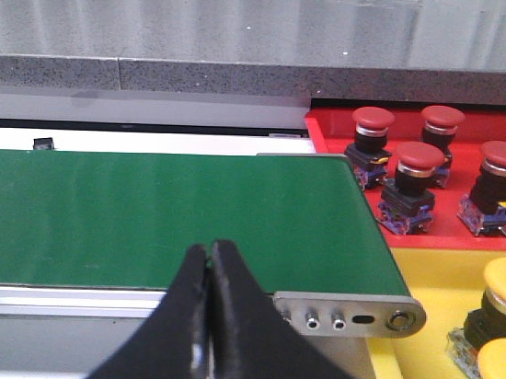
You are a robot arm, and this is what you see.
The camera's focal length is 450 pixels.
Only counting the approach direction, the red mushroom-head button at <442, 116> is forward of the fingertip plane by 31.5cm.
With the gripper as reference, the green conveyor belt at <14, 217> sits to the left.
Moving straight along its axis, the tool tip reaches the level of the yellow button at <494, 272> after 11.6cm.
The lateral move that lines the hand up with the red mushroom-head button at <442, 116> is 21.2cm right.
Measured against the claw, the yellow button at <494, 272> lies right.
The gripper's remaining advance to be level with the green conveyor belt at <14, 217> is 16.6cm.
